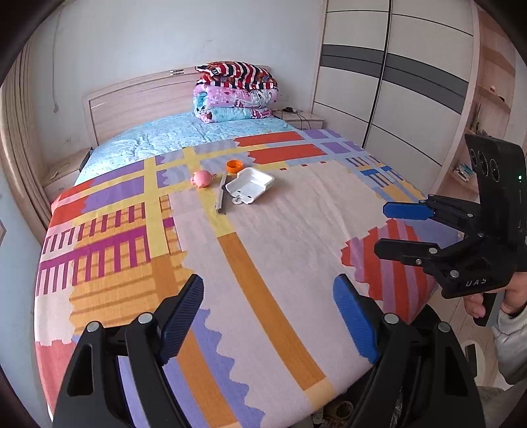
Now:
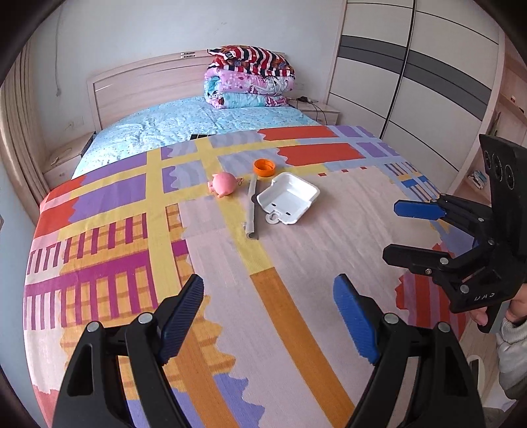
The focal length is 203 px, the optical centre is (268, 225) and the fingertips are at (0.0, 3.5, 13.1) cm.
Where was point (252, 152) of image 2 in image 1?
[227, 156]
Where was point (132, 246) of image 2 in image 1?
[133, 224]
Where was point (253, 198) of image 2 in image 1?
[223, 187]
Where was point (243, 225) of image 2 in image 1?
[214, 205]
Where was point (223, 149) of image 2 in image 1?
[204, 155]
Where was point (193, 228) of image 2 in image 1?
[179, 209]
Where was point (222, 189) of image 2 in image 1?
[200, 182]
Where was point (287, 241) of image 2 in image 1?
[246, 215]
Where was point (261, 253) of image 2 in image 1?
[226, 223]
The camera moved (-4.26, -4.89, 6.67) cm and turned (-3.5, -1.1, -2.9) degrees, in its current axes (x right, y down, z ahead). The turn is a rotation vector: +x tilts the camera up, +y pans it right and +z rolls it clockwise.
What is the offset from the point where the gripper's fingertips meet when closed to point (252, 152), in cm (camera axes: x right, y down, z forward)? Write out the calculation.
In image 1: (227, 156)
Lens distortion: too large to triangulate
Depth ≈ 31.5 cm
Right of the camera ≈ -2.7 cm
Down from the camera ≈ -11.9 cm
From the fingertips = (right, down, depth) - fingertips = (-2.7, -11.9, 31.5) - (0.0, 3.5, 13.1) = (-2.7, -15.4, 18.4) cm
Would the fingertips close on that exact spot? no
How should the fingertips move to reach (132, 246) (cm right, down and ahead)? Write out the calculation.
In image 1: (133, 224)
Lens distortion: too large to triangulate
Depth ≈ 18.0 cm
Right of the camera ≈ -14.6 cm
Down from the camera ≈ 2.3 cm
From the fingertips = (right, down, depth) - fingertips = (-14.6, 2.3, 18.0) - (0.0, 3.5, 13.1) = (-14.6, -1.2, 4.9) cm
Would the fingertips close on that exact spot? no
